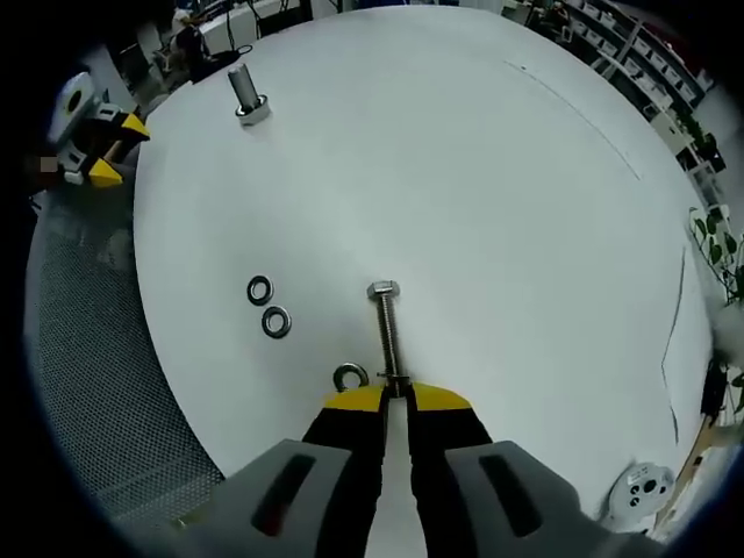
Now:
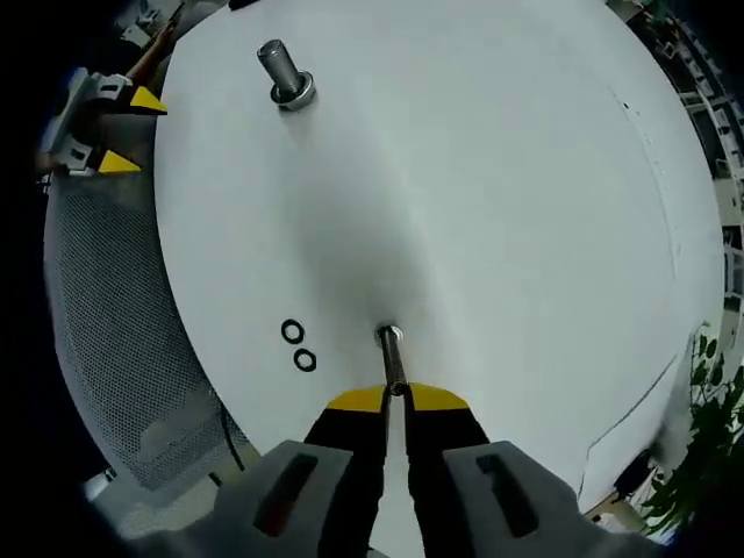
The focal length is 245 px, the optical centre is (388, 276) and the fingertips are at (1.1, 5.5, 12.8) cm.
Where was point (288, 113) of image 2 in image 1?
[249, 127]
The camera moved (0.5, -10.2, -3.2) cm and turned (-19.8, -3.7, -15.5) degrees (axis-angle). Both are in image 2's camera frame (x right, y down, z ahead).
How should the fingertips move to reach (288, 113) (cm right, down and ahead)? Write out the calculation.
Match in image 1: (249, 127)
Lens distortion: too large to triangulate
Depth ≈ 15.8 cm
Right of the camera ≈ -8.3 cm
Down from the camera ≈ -13.6 cm
From the fingertips = (right, down, depth) − fingertips = (-8.3, -13.6, 15.8) − (1.1, 5.5, 12.8) = (-9.4, -19.1, 3.0) cm
Between the fingers? no
